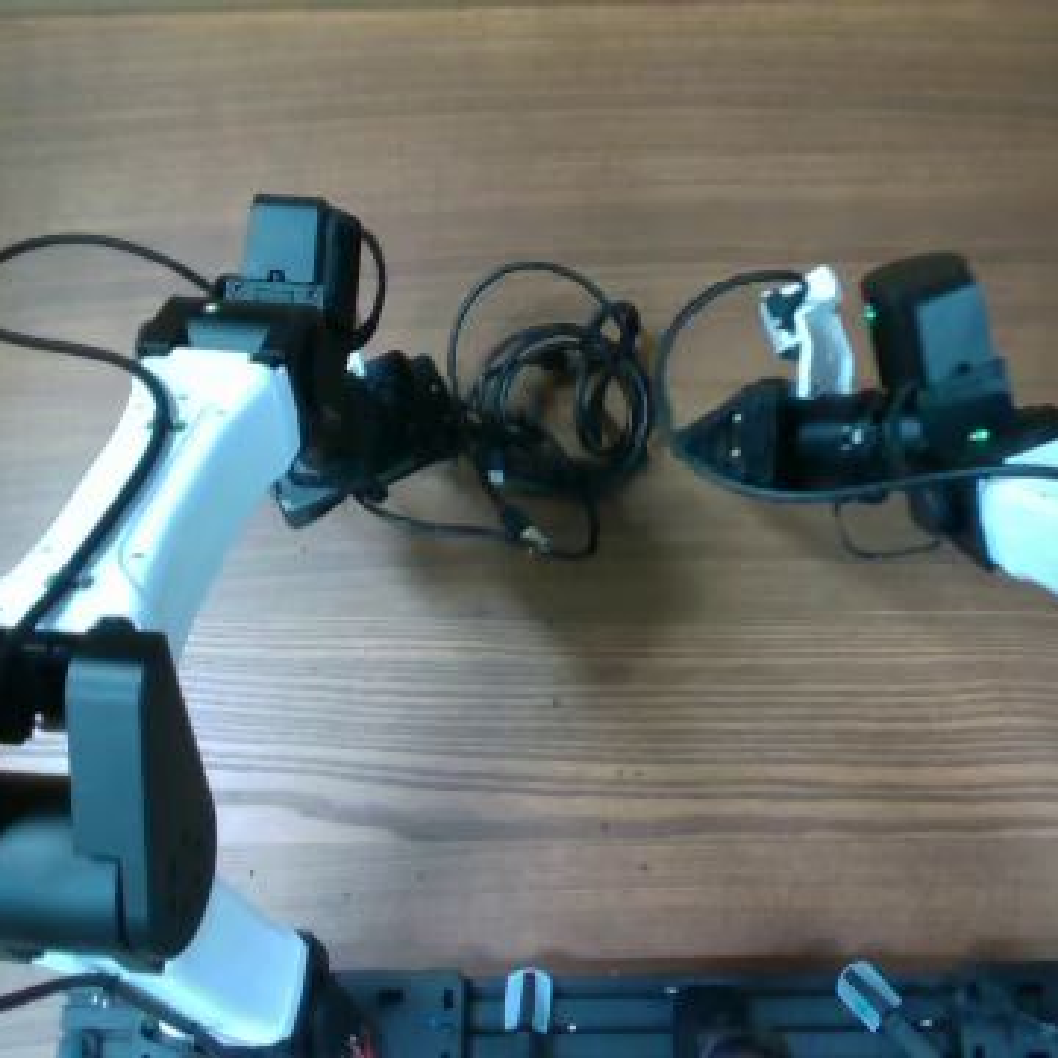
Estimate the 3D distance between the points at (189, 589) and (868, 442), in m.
0.387
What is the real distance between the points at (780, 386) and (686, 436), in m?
0.100
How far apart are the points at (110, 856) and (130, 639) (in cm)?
7.6
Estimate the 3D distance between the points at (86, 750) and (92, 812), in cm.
2.2
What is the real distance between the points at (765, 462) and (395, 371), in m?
0.225
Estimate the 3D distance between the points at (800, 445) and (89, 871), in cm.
45.6
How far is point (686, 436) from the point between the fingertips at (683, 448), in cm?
1.5
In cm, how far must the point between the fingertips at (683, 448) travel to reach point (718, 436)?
2.4
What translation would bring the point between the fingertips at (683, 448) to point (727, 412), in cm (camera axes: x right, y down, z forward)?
2.6, -1.9, -4.2
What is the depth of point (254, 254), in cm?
67.9
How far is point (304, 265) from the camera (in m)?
0.677
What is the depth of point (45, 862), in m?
0.457
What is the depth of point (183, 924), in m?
0.482
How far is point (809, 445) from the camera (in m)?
0.774
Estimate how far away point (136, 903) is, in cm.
45.4
